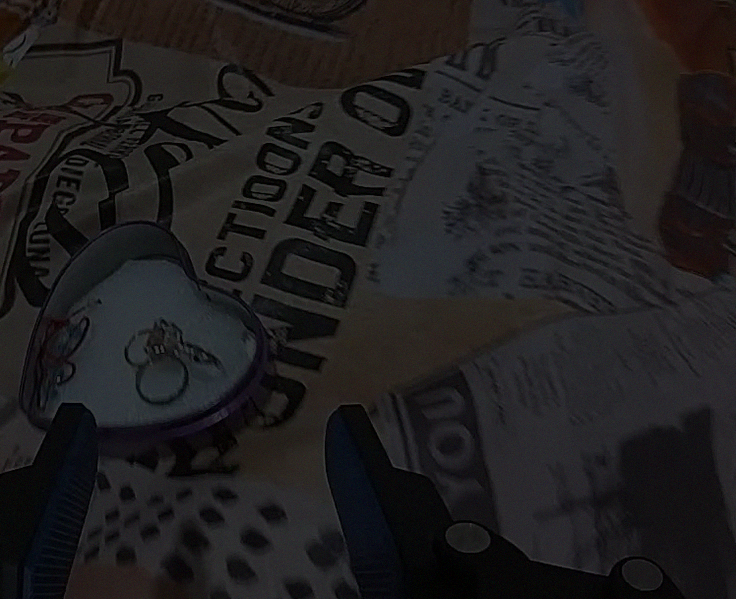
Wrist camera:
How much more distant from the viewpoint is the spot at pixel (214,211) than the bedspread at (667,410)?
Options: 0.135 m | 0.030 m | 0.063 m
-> 0.063 m
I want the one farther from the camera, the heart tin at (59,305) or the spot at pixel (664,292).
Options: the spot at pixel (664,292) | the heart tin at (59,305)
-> the spot at pixel (664,292)
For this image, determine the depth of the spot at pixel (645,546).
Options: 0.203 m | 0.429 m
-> 0.203 m
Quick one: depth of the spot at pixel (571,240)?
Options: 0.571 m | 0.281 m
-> 0.281 m
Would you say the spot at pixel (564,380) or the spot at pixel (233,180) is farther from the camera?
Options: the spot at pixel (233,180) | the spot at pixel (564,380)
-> the spot at pixel (233,180)
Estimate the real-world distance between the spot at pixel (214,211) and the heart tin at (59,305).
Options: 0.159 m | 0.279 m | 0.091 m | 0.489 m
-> 0.091 m
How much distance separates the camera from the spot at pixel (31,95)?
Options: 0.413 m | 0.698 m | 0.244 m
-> 0.413 m
